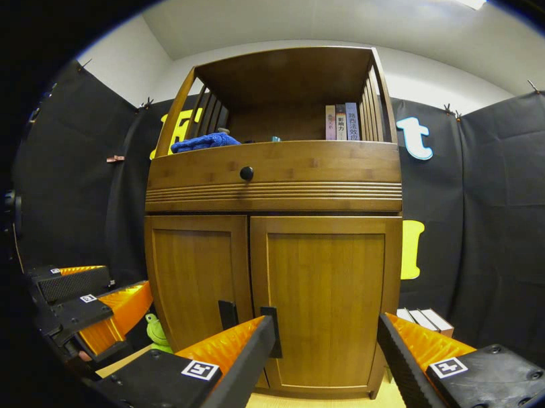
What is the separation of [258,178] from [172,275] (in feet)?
1.022

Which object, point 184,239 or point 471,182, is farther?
point 471,182

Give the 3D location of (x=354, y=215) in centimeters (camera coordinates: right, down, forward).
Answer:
(14.5, 2.3, 36.1)

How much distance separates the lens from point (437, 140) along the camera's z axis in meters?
0.883

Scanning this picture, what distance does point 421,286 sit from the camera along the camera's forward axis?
0.775 meters

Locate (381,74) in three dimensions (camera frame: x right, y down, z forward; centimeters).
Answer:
(25.1, -39.7, 41.2)

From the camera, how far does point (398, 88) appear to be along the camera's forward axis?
3.291ft

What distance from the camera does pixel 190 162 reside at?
459 mm

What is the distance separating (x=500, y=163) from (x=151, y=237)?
54.37 inches

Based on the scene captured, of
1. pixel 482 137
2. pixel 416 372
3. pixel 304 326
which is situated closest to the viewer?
pixel 416 372

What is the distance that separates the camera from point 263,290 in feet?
1.240

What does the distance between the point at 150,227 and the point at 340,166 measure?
1.469 feet

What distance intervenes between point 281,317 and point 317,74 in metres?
0.797

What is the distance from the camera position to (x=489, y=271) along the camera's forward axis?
1.792ft

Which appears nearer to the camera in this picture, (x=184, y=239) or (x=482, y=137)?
(x=184, y=239)

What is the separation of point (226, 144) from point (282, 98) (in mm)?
452

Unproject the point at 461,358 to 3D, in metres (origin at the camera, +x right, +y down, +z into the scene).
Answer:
(0.075, 0.076, 0.040)

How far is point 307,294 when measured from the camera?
1.177ft

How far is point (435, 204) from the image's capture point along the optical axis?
2.724 ft

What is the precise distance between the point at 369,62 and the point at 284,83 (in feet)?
1.033

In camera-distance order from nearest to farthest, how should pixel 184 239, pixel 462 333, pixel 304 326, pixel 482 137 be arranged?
1. pixel 304 326
2. pixel 184 239
3. pixel 462 333
4. pixel 482 137

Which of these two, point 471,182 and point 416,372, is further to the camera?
point 471,182

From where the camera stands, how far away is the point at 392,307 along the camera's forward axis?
0.311 meters
